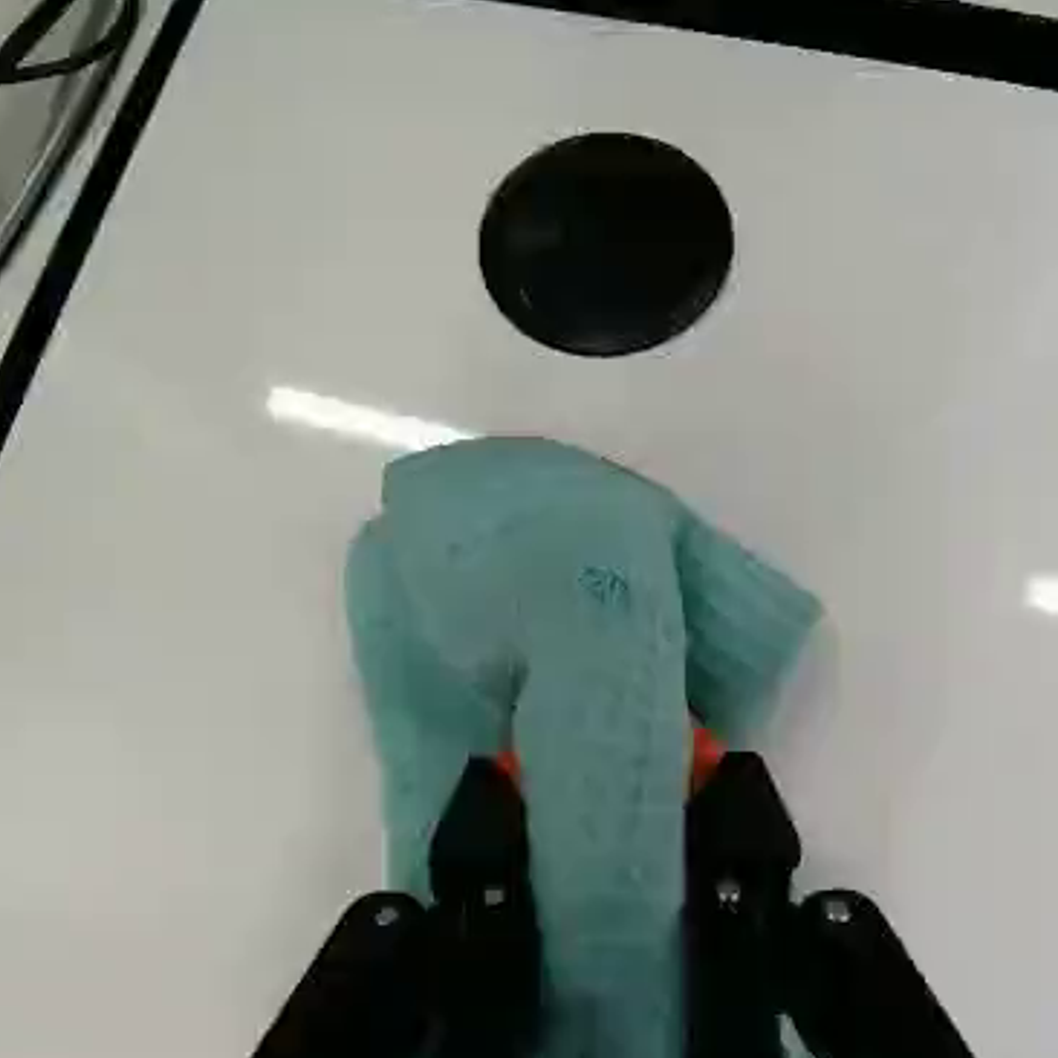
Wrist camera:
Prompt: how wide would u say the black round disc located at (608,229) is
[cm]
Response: around 8.9 cm

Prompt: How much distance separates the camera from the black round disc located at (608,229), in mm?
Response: around 242 mm

